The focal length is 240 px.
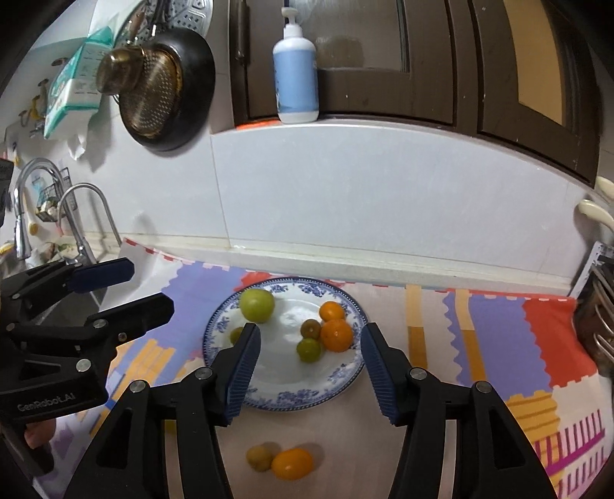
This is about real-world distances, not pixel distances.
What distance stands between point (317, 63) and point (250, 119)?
150 mm

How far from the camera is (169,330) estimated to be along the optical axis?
307 mm

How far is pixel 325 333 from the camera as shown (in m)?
0.269

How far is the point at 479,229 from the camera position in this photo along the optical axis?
0.287m

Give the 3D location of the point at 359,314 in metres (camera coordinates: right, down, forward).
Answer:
(0.067, 0.069, 0.313)

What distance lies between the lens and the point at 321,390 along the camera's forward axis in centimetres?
22.7

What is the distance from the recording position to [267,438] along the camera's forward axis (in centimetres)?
18.9

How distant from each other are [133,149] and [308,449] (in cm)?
56.7

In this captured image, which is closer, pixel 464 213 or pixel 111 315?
pixel 111 315

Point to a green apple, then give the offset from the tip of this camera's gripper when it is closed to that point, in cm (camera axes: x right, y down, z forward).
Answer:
[257, 305], offset (-7.0, 1.8, 17.0)

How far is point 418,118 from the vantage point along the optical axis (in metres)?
0.280

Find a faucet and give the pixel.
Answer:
[75,227]

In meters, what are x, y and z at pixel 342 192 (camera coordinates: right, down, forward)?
(0.044, -0.099, 0.314)

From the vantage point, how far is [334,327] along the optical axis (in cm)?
27.0

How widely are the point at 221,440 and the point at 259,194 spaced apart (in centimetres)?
33.2

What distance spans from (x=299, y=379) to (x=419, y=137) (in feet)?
1.072

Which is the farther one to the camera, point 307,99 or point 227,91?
point 227,91

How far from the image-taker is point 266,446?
0.593 feet

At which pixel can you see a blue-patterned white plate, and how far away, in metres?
(291, 403), 0.214 metres

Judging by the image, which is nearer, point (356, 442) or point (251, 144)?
point (356, 442)
